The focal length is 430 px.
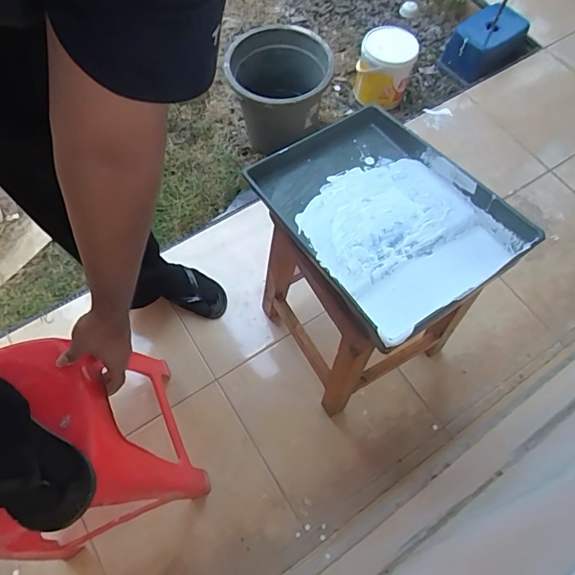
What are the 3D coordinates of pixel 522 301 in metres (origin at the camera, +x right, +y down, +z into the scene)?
(0.670, 0.040, 1.234)

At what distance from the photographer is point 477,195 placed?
26.07 inches

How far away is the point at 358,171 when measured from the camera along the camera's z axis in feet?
2.48

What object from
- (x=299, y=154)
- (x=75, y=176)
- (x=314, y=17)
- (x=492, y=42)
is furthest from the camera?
(x=314, y=17)

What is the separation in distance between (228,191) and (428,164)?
844mm

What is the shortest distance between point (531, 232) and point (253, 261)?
0.75 metres

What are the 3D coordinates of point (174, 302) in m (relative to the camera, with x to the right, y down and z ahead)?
(-0.302, 0.039, 1.152)

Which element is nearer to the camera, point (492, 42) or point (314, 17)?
point (492, 42)

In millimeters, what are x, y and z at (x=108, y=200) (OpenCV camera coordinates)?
(-178, -86, 429)

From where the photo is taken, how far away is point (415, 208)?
0.70 m

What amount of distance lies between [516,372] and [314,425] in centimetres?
54.5

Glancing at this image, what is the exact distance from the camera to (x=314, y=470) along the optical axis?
103.2 centimetres

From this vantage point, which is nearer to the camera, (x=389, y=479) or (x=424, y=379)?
(x=389, y=479)

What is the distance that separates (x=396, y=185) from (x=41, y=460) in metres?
0.66

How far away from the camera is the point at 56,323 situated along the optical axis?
1172mm

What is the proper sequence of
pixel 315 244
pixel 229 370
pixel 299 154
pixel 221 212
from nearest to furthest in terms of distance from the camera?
pixel 315 244, pixel 299 154, pixel 229 370, pixel 221 212

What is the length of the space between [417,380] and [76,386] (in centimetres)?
81.3

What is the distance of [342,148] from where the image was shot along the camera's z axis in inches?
30.70

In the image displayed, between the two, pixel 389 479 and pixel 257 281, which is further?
pixel 257 281

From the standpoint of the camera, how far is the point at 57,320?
46.31 inches

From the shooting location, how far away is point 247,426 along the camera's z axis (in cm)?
106.4

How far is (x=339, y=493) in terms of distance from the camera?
39.58 inches

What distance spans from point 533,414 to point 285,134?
39.84 inches
